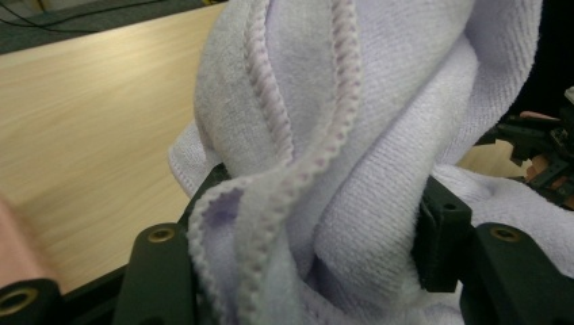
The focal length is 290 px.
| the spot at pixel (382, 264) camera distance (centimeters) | 7.4 |
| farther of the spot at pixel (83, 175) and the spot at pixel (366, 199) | spot at pixel (83, 175) |
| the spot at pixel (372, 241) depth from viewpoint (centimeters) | 7.2 |
